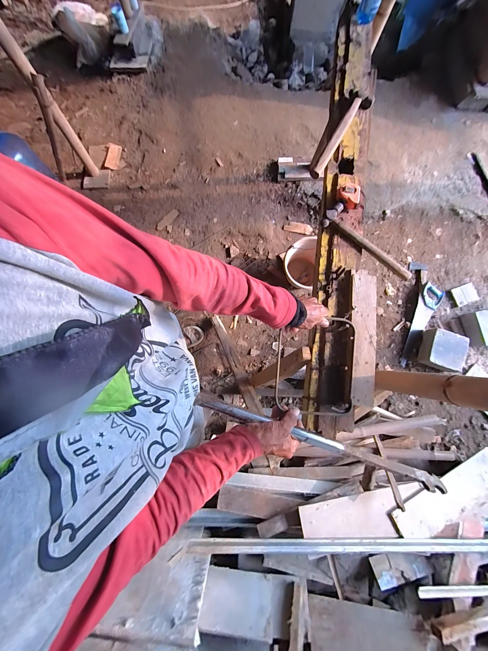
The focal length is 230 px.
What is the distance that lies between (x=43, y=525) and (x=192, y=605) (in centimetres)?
120.6

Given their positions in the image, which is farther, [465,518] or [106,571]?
[465,518]

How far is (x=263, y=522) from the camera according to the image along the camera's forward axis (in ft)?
3.588

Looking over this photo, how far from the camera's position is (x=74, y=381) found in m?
0.102

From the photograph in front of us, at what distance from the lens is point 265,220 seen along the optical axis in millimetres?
1549

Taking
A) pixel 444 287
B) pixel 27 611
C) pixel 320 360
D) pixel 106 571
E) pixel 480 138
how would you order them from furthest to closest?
pixel 480 138 → pixel 444 287 → pixel 320 360 → pixel 106 571 → pixel 27 611

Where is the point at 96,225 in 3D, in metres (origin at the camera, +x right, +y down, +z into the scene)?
(-0.147, -0.099, 0.231)

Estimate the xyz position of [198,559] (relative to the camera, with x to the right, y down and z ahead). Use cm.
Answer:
(-20.2, 104.2, 103.8)

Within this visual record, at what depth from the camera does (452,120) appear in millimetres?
1818

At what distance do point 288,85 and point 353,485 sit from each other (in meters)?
3.078

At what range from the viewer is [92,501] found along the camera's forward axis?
21.0cm

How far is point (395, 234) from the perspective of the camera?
63.58 inches

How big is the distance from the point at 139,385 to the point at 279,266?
1.383 metres

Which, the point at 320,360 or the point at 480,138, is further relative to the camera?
the point at 480,138

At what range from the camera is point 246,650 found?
0.971 meters

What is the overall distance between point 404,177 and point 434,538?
2118 millimetres

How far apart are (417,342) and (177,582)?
176.7 cm

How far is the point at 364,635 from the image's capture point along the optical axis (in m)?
0.975

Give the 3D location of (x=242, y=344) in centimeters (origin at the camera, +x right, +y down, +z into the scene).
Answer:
(-0.9, 11.7, 145.8)

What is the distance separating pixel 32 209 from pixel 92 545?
27.5 centimetres

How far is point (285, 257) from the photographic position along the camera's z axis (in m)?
1.339

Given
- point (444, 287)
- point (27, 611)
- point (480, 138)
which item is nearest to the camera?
point (27, 611)

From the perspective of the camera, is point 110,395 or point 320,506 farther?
point 320,506
